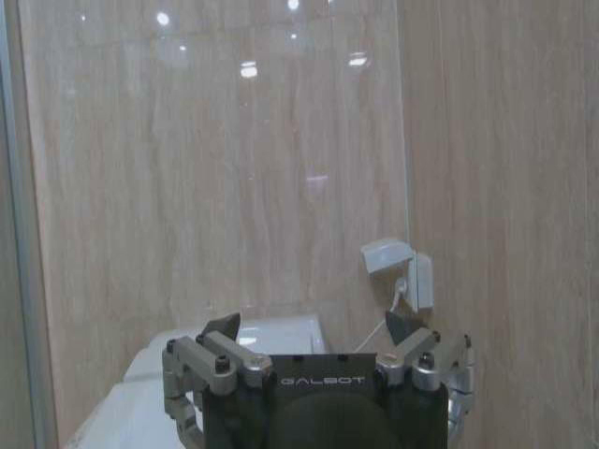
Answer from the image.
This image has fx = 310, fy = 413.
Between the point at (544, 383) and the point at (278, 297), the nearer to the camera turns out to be the point at (544, 383).
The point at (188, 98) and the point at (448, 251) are seventy-one centimetres apart.
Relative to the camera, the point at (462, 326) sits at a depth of fifty-eight centimetres.
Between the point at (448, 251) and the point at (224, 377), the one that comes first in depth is the point at (224, 377).
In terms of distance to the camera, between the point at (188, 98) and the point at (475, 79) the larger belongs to the point at (188, 98).
